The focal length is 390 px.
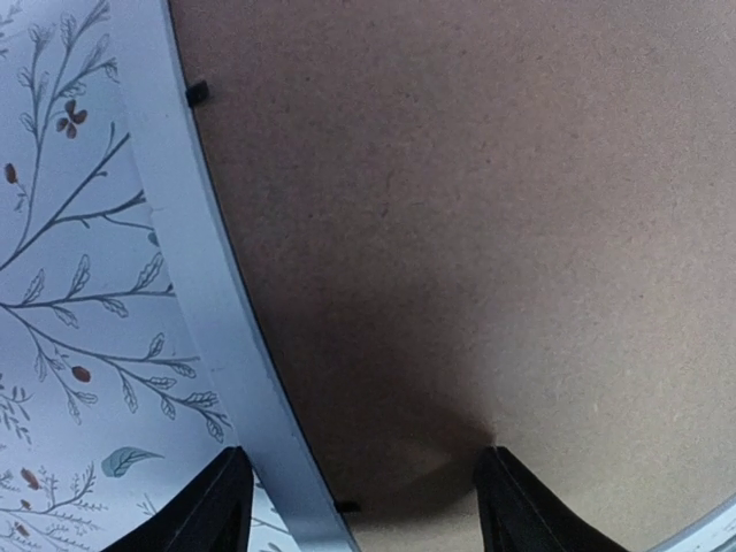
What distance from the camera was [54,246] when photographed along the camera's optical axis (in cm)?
9.4

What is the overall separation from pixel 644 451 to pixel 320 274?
0.378 feet

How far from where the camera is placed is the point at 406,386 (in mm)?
91

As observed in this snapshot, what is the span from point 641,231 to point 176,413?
0.14 meters

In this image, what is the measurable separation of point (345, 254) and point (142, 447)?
0.09 meters

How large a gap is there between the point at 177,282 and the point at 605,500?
14.3 cm

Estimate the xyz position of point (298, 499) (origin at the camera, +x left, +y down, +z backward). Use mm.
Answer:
(18, 61, -91)

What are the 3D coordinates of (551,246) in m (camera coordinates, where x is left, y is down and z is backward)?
(-0.044, -0.006, -0.084)

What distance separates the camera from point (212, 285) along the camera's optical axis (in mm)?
82

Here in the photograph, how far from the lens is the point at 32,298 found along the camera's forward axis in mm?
97

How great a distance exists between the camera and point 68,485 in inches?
4.33

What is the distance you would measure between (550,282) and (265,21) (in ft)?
0.30

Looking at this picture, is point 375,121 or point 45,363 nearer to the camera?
point 375,121

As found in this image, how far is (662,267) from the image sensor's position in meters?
0.09

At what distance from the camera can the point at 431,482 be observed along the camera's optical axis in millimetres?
96

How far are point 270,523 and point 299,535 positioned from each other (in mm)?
22

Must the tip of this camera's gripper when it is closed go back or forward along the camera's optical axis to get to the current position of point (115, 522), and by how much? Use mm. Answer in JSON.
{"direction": "forward", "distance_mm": 18}

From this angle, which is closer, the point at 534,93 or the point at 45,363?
the point at 534,93

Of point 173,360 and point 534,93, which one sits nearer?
point 534,93

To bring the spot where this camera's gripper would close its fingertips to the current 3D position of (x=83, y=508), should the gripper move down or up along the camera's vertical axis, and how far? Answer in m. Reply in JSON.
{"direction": "down", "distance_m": 0.046}

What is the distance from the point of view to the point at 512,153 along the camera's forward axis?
3.19 inches

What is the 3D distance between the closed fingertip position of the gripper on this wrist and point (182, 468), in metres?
0.06

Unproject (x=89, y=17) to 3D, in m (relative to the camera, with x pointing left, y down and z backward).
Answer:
(0.085, -0.078, -0.083)

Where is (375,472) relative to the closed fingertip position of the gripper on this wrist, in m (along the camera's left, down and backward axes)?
(-0.003, 0.002, -0.002)

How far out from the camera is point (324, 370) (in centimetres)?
9.0
